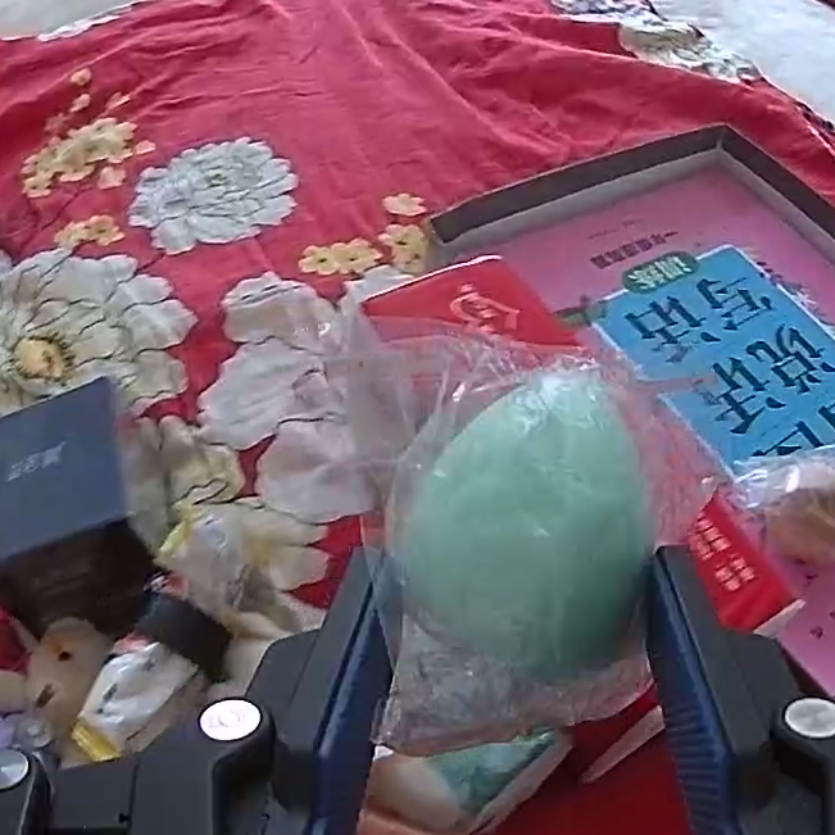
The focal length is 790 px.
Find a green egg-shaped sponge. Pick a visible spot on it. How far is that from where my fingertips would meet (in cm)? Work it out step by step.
Where the fingertips would meet: at (524, 571), depth ≈ 13.1 cm
Green egg-shaped sponge: at (522, 548), depth ≈ 11.2 cm
Ahead = object depth − fingertip depth = 11.2 − 13.1 = -1.9 cm
Right of the fingertips ≈ 0.0 cm
Down from the fingertips ≈ -0.9 cm
Total distance = √(ahead² + right² + down²) = √((-1.9)² + 0.0² + (-0.9)²) = 2.1 cm
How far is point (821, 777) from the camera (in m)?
0.070
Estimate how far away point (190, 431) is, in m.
0.346
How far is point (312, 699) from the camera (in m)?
0.083
